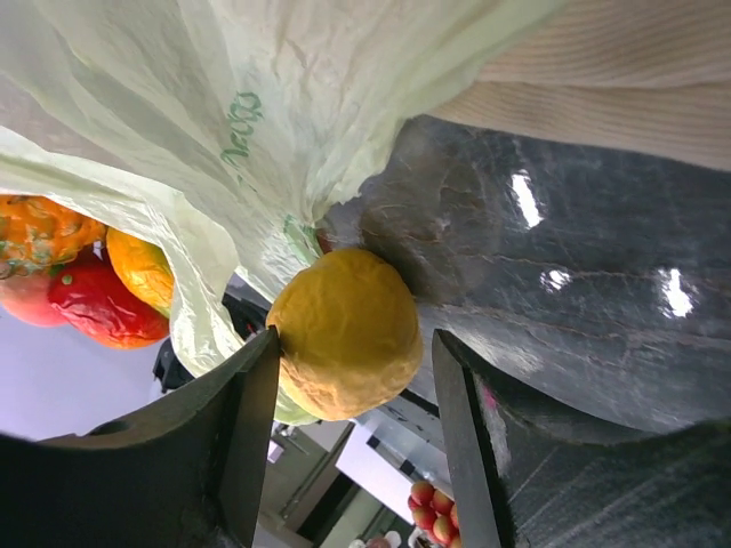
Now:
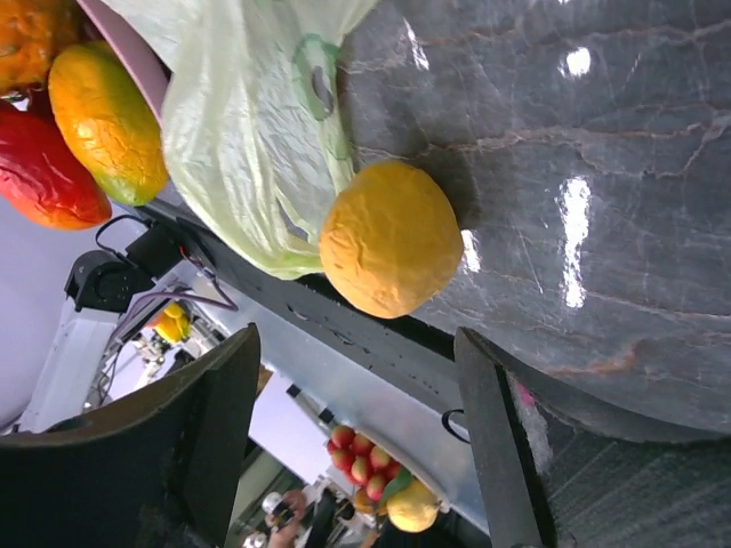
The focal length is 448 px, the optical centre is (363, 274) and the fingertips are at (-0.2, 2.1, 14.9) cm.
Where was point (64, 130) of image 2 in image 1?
[122, 278]
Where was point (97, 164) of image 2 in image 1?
[151, 300]
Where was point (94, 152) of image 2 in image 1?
[146, 293]
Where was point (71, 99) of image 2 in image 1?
[123, 257]
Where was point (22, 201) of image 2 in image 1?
[98, 336]
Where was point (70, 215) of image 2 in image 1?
[137, 338]
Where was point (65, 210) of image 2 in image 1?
[133, 336]
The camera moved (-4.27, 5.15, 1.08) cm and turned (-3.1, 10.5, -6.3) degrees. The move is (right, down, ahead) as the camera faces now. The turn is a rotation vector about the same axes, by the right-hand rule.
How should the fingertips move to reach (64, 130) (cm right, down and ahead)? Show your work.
In image 1: (122, 278)
Lens distortion: small
Without the rotation = (122, 278) rotated by (3.1, -10.5, 6.3) degrees = (5, 218)
Disparity in y = 218 − 130 = 88 px
Pixels from centre = 218 − 274 = -56 px
Depth = (focal length × move down − pixels from centre × move ahead) ÷ disparity = (448 × 5.15 − (-56) × 1.08) ÷ 88 = (2307.2 − (-60.48)) ÷ 88 = 2367.68 ÷ 88 = 26.9 cm
Right of the camera ≈ -18.2 cm
Down from the camera ≈ -8.8 cm
Offset = (right, down, depth) − fingertips = (-18.2, -8.8, 26.9) − (-0.2, 2.1, 14.9) = (-18.0, -10.9, 12.0) cm
If I closed now, would that point be between the fingertips? no
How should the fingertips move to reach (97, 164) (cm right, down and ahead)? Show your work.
In image 1: (151, 300)
Lens distortion: small
Without the rotation = (151, 300) rotated by (3.1, -10.5, 6.3) degrees = (39, 246)
Disparity in y = 246 − 164 = 82 px
Pixels from centre = 246 − 274 = -28 px
Depth = (focal length × move down − pixels from centre × move ahead) ÷ disparity = (448 × 5.15 − (-28) × 1.08) ÷ 82 = (2307.2 − (-30.24)) ÷ 82 = 2337.44 ÷ 82 = 28.5 cm
Right of the camera ≈ -17.1 cm
Down from the camera ≈ -7.1 cm
Offset = (right, down, depth) − fingertips = (-17.1, -7.1, 28.5) − (-0.2, 2.1, 14.9) = (-16.9, -9.2, 13.6) cm
If I closed now, would that point be between the fingertips? no
